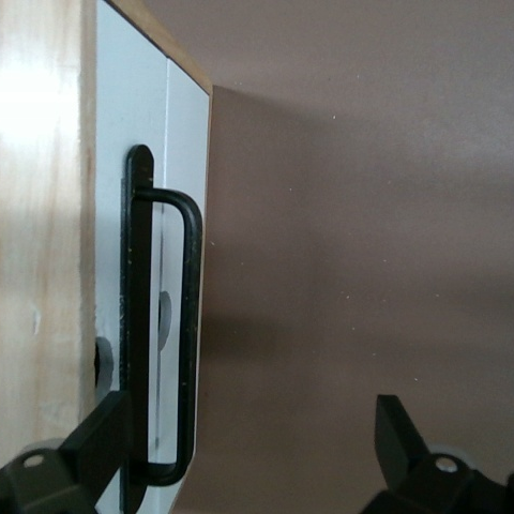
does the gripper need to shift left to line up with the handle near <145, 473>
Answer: yes
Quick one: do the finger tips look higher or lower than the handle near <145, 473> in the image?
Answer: higher
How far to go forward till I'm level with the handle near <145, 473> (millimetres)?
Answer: roughly 51 mm
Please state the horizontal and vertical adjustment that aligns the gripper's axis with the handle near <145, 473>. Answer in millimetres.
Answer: left 62 mm, down 56 mm
